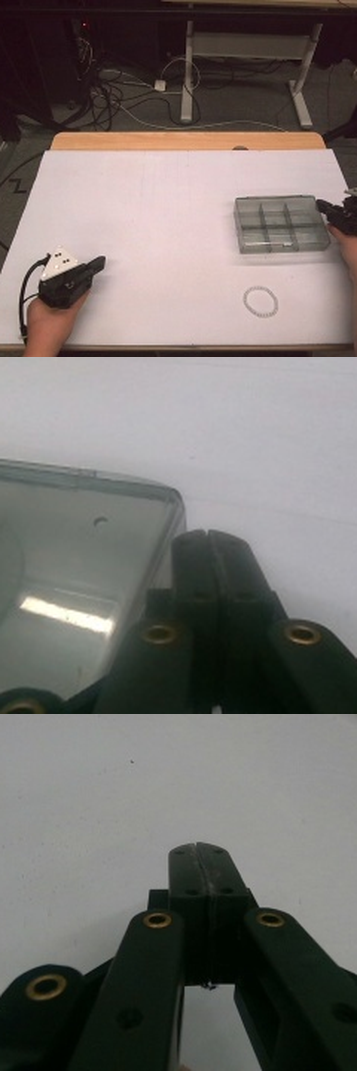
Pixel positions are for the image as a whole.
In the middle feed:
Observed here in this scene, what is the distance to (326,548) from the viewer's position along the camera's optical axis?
0.153 meters

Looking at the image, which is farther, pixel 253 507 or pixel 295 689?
pixel 253 507

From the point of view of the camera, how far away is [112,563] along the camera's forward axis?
0.509 ft

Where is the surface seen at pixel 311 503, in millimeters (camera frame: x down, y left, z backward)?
(-12, -52, -168)

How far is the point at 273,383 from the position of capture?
0.742 feet

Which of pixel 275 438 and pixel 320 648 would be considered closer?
pixel 320 648

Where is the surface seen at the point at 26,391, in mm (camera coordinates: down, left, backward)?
(-82, 86, -244)

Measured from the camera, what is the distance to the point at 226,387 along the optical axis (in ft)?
0.747

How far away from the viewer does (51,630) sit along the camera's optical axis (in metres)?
0.141

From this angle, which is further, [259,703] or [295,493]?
[295,493]

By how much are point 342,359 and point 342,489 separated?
0.101m

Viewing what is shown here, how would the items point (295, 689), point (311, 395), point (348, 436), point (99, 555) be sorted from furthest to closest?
point (311, 395)
point (348, 436)
point (99, 555)
point (295, 689)

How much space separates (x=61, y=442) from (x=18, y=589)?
8.6cm

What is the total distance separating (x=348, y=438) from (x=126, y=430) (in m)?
0.103

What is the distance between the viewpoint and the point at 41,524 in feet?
0.568

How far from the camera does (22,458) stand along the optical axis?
204mm

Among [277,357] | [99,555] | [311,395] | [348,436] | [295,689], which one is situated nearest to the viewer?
[295,689]

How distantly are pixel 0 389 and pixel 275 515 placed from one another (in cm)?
18.0

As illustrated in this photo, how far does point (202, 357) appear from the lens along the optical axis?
25.0cm

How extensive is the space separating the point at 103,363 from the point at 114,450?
0.084 m

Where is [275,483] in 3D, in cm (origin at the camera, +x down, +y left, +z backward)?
(-2.1, -4.0, -17.7)

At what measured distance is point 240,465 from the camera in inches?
7.35

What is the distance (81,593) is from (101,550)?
0.020 meters
